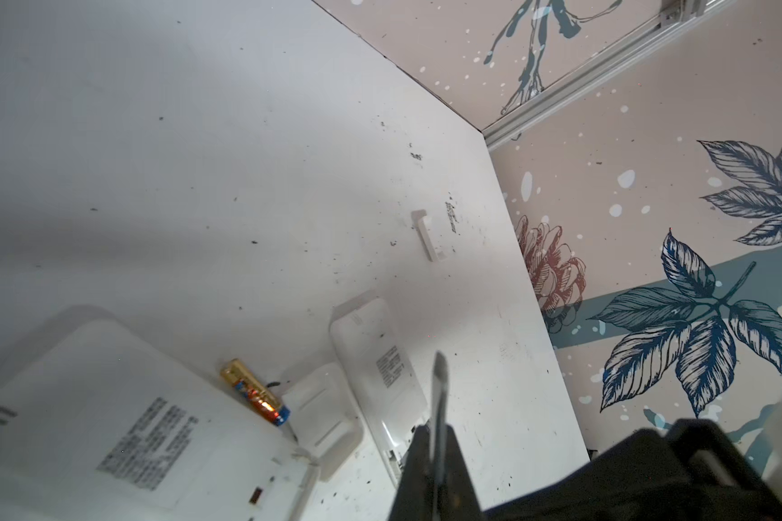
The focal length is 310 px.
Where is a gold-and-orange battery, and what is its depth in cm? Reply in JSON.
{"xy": [236, 373], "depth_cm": 16.0}
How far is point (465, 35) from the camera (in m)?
0.493
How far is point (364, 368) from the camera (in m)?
0.216
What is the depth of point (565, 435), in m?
0.548
